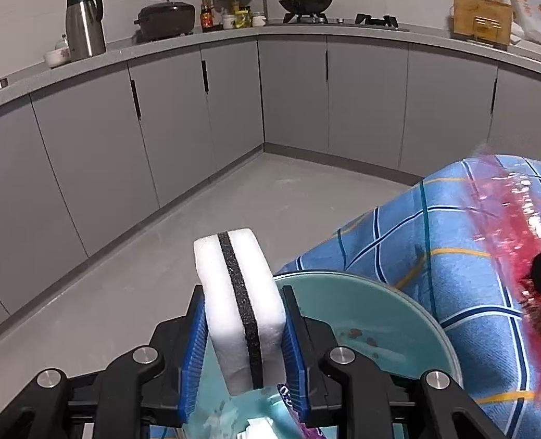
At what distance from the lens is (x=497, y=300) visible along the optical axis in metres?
0.222

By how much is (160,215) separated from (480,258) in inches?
53.27

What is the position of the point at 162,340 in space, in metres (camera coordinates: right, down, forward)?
(-0.031, 0.036, 0.086)

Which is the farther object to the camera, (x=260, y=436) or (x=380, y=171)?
(x=380, y=171)

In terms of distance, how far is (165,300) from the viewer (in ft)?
3.409

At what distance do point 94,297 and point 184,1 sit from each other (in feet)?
6.049

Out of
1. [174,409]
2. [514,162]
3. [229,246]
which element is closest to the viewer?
[174,409]

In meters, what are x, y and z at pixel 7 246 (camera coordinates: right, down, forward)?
(-0.840, 0.090, 0.776)

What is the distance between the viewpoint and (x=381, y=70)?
4.413ft

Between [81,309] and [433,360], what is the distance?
1.127 m

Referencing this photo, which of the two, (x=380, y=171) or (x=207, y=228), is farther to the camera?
(x=380, y=171)

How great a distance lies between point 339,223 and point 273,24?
1.190 metres

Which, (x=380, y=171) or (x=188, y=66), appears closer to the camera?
(x=188, y=66)

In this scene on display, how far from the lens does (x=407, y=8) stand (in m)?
1.507

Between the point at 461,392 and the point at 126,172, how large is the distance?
4.150ft

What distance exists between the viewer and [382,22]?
4.541 feet

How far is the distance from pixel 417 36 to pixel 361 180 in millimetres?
813

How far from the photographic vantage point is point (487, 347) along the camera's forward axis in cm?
19.3

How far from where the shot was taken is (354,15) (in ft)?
5.575

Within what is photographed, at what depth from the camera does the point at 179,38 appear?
1.130 m

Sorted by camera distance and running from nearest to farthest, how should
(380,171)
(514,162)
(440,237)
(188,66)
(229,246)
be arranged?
1. (229,246)
2. (440,237)
3. (514,162)
4. (188,66)
5. (380,171)

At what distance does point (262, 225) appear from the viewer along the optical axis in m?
1.389

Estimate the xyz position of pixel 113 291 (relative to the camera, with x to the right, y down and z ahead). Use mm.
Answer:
(-574, 267, 1062)
